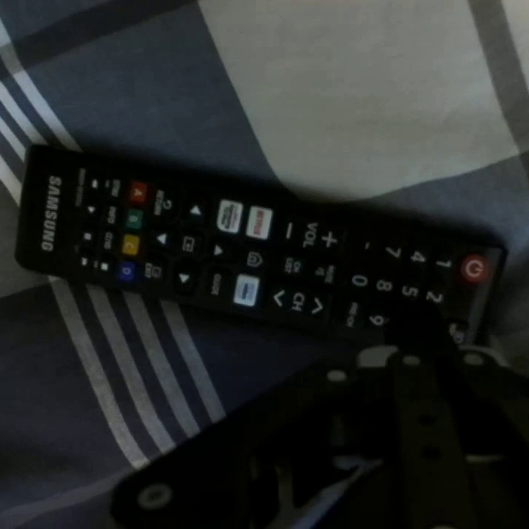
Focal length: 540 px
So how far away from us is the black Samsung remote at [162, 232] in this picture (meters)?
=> about 0.180 m
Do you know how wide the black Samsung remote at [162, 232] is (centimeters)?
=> about 4.3 cm
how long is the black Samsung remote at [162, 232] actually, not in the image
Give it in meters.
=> about 0.161 m
